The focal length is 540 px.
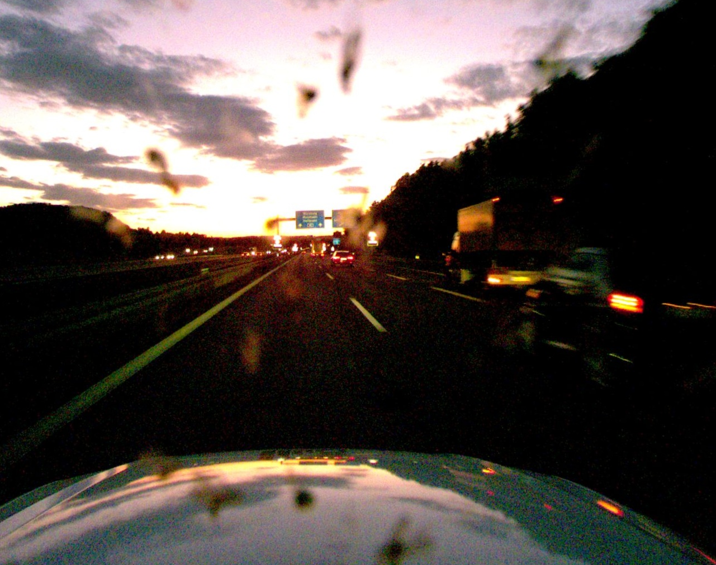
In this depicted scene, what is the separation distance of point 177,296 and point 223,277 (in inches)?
317

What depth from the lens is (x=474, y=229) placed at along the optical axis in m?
18.5

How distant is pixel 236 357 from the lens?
24.8 feet

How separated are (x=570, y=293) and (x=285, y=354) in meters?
3.78

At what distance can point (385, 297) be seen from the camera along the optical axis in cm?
1698

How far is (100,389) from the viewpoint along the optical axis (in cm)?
569

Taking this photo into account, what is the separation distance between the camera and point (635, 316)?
17.9ft

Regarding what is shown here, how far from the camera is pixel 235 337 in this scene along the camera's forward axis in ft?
30.2

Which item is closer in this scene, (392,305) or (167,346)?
(167,346)

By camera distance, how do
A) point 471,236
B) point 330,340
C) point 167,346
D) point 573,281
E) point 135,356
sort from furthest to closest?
point 471,236 → point 330,340 → point 167,346 → point 135,356 → point 573,281

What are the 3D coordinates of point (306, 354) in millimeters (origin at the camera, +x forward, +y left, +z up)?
(7705, 727, -1010)

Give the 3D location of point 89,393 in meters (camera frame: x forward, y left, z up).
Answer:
(5.57, 2.84, -1.17)

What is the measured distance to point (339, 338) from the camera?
9274 millimetres

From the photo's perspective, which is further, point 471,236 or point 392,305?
point 471,236

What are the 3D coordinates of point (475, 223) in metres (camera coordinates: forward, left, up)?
(18.34, -3.85, 1.95)

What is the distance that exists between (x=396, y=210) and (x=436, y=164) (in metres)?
8.78

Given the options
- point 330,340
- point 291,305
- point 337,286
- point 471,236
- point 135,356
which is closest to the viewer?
point 135,356

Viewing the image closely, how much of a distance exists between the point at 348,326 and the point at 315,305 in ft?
12.9

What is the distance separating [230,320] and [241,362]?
4.32 m

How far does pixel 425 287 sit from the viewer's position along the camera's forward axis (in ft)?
69.9

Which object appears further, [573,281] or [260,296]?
[260,296]

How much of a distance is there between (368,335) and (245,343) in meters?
2.16

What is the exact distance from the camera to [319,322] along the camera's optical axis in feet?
36.2
